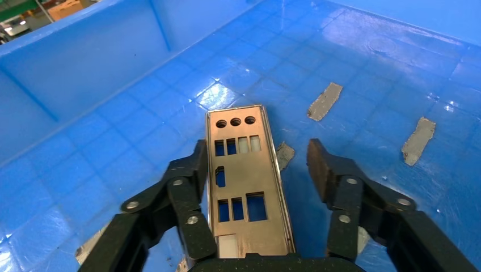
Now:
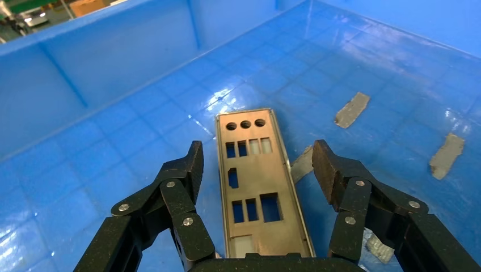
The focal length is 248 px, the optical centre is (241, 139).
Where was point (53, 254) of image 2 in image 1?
out of view
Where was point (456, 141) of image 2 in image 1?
[427, 125]
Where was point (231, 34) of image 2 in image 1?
[202, 33]
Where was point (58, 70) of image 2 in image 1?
[20, 86]
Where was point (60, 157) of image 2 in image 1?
[32, 175]
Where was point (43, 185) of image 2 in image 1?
[16, 205]
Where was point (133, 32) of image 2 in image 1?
[95, 40]
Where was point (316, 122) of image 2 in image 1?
[289, 116]
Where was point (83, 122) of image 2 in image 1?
[55, 136]
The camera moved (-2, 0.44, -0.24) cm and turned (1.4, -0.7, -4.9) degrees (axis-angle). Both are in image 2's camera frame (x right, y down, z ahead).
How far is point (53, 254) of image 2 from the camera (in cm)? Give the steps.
In image 1: out of view, so can't triangulate
Estimated depth ≈ 15.8 cm
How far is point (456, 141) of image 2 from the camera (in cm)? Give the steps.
In image 1: (427, 125)
Lens distortion: small
Without the rotation = (427, 125) rotated by (-1.4, 0.7, 4.9) degrees = (432, 147)
Shift in x = 432 - 456 = -24 px
Pixels from centre = 432 - 241 = 191 px
Depth = (focal length · move right - pixels from centre · move ahead) / shift = (248 · (-2) - 191 · (-0.24)) / (-24) = (-496 - (-45.84)) / (-24) = -450.16 / (-24) = 18.8 cm
